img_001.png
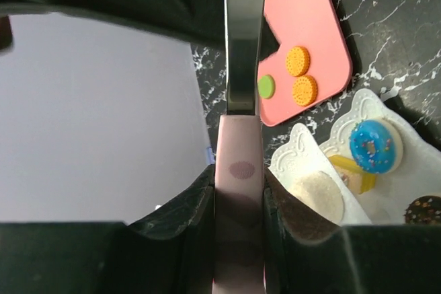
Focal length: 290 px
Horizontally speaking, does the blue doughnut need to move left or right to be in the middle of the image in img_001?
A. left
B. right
A
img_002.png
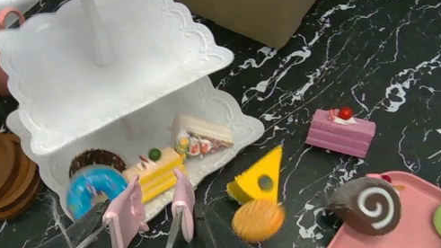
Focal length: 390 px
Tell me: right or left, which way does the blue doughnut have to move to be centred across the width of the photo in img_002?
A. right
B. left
A
